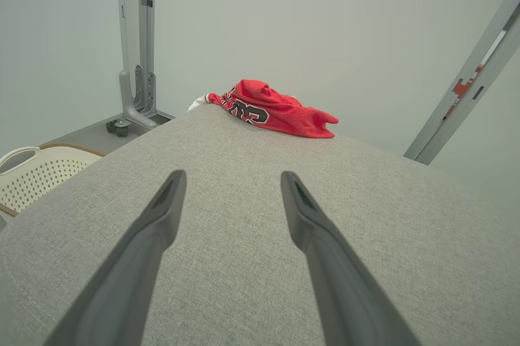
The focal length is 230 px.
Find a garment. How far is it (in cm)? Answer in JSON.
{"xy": [272, 111], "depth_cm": 39.3}
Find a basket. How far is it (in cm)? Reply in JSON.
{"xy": [34, 176], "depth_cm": 59.9}
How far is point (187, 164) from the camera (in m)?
0.307
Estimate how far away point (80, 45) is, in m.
0.690
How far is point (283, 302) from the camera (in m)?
0.186
